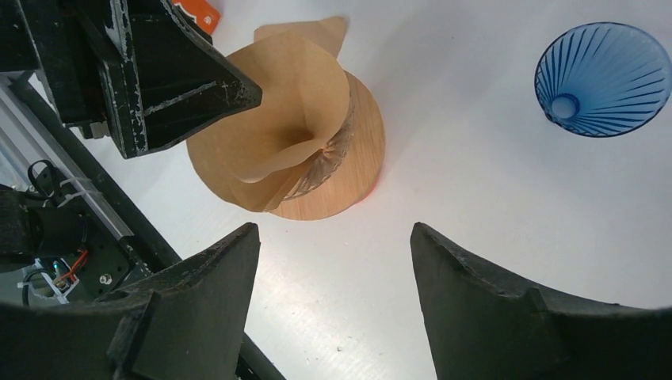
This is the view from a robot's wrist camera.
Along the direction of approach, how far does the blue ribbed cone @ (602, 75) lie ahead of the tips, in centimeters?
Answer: 17.8 centimeters
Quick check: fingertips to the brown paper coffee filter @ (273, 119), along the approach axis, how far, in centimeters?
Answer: 10.3 centimeters
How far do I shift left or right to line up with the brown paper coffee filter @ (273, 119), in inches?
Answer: Left by 1.7 inches
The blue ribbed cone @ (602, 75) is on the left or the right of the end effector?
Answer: Right
